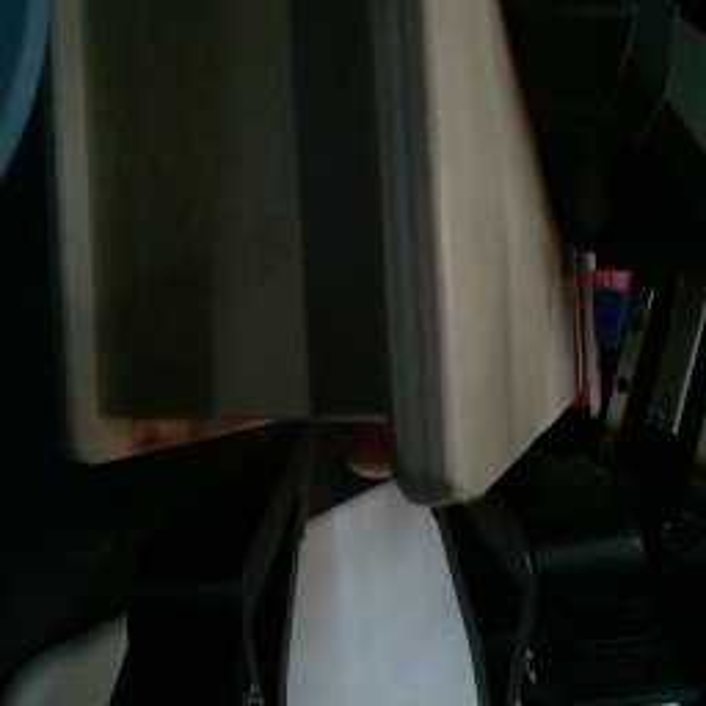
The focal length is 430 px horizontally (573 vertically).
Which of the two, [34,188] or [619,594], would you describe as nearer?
[619,594]

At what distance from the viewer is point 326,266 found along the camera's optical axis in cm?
6.8

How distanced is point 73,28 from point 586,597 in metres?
0.127

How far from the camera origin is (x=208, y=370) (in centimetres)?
8.0

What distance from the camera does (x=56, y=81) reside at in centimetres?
8.7

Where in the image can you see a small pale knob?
[359, 445]

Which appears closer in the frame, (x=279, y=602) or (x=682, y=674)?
(x=682, y=674)

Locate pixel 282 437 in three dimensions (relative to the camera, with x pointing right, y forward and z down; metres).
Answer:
(-0.020, 0.121, 0.017)

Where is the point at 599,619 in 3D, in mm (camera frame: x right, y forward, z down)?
(40, 70, 32)

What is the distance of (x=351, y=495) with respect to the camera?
21.0cm

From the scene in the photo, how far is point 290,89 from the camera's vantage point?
2.72 inches

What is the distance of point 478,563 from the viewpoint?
110mm

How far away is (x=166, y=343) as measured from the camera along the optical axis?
0.274 feet

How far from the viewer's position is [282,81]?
70 mm

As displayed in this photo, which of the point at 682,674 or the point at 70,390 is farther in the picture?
the point at 70,390

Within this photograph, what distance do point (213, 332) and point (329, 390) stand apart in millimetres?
24

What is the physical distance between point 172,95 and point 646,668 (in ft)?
0.350

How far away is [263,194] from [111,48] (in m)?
0.044
